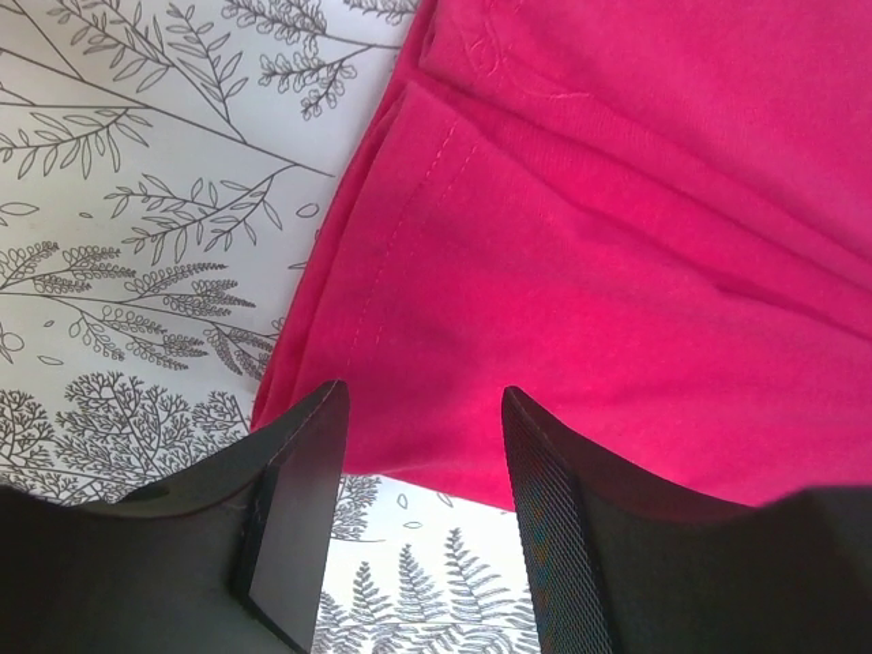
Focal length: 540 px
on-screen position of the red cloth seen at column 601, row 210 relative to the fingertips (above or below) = Above.
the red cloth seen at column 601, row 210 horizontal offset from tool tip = 5.4 centimetres right.
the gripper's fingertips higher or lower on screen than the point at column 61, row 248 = Lower.
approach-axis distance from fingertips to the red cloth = 5.0 centimetres.
